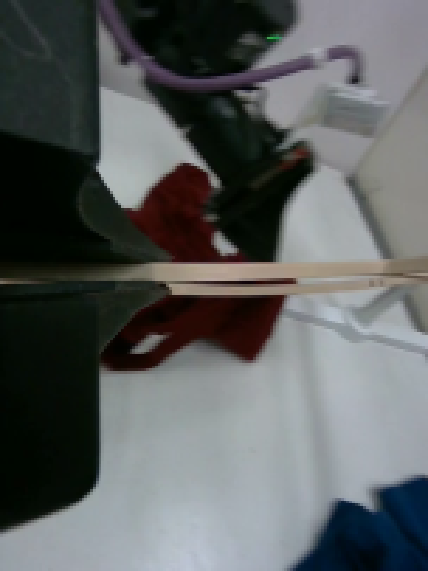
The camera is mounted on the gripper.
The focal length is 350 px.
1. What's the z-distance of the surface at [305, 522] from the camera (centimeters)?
36.3 centimeters
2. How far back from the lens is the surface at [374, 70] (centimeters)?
78.5 centimeters
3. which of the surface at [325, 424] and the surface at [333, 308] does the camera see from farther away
the surface at [333, 308]
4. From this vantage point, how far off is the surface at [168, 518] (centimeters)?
32.2 centimeters
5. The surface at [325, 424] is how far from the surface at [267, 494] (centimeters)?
12.3 centimeters
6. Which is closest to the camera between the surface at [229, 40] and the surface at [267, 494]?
the surface at [229, 40]
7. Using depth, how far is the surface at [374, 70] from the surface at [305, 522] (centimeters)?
88.9 centimeters
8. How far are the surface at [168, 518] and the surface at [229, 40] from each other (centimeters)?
38.8 centimeters
